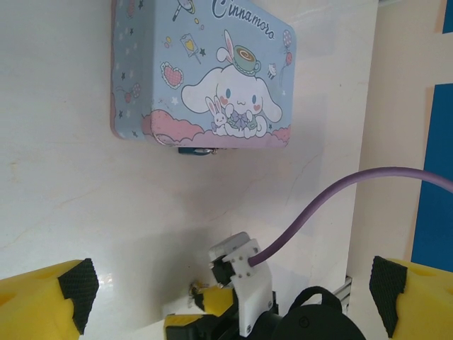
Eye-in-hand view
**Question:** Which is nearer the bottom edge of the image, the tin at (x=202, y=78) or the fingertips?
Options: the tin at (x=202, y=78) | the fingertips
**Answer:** the fingertips

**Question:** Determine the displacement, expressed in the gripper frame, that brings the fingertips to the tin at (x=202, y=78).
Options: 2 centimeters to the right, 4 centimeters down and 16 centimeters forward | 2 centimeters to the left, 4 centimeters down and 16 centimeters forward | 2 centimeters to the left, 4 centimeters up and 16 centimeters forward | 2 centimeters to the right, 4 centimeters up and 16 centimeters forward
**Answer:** 2 centimeters to the left, 4 centimeters up and 16 centimeters forward

